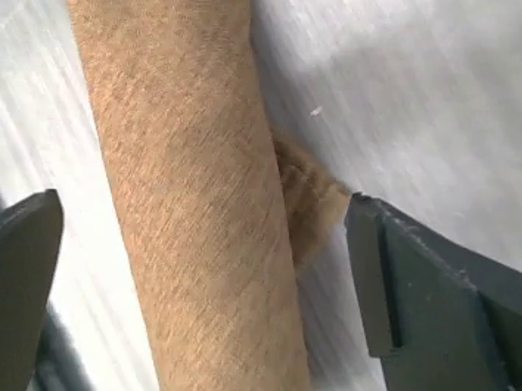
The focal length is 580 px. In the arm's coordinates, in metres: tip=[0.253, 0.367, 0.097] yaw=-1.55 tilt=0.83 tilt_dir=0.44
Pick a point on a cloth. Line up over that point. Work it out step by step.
Cloth: at (223, 204)
Where the gripper would land: (279, 170)
Error right in the image ≈ -0.013 m
Error up in the image ≈ -0.009 m
Image right, in the arm's axes = (cos(yaw), sin(yaw)) = (cos(-1.55), sin(-1.55)) = (0.021, -1.000)
Image up, in the arm's axes = (-sin(yaw), cos(yaw)) = (1.000, 0.021)
Move = error right × image right + error up × image up = -0.013 × (0.021, -1.000) + (-0.009) × (1.000, 0.021) = (-0.009, 0.013) m
Goal = tip + move = (0.253, 0.367) + (-0.009, 0.013) = (0.244, 0.380) m
Length of the move = √((-0.009)² + 0.013²) = 0.016 m
Lined up before the move (within 0.02 m)? 0.016 < 0.02, so yes
